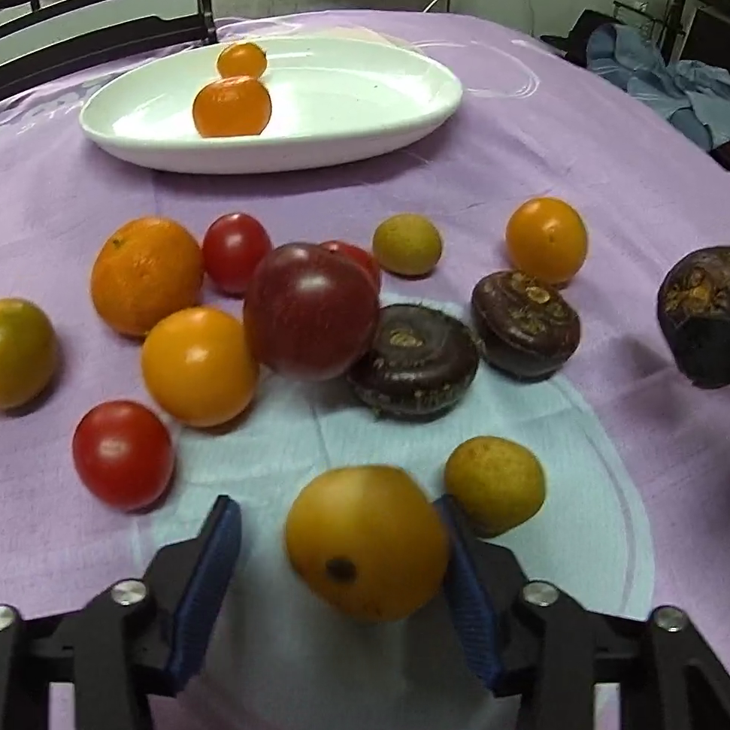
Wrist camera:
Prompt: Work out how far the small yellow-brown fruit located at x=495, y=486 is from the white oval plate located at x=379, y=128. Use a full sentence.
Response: As the crow flies, the small yellow-brown fruit located at x=495, y=486 to the white oval plate located at x=379, y=128 is 16.8 cm.

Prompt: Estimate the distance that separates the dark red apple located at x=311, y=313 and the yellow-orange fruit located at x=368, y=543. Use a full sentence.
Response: As the crow flies, the dark red apple located at x=311, y=313 to the yellow-orange fruit located at x=368, y=543 is 5.5 cm.

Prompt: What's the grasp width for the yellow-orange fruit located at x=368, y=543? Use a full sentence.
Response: Side to side, the width of the yellow-orange fruit located at x=368, y=543 is about 3.3 cm.

